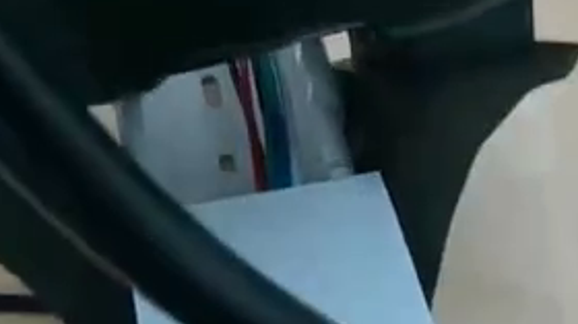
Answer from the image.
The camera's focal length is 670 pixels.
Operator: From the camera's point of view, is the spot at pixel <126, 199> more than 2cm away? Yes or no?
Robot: yes
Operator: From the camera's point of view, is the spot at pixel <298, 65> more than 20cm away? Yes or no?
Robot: no
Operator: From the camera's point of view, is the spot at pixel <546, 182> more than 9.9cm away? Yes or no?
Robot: yes
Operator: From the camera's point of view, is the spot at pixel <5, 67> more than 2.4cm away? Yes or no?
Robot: yes
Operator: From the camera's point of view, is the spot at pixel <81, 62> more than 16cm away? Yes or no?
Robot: no
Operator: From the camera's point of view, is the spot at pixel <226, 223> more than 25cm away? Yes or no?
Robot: no
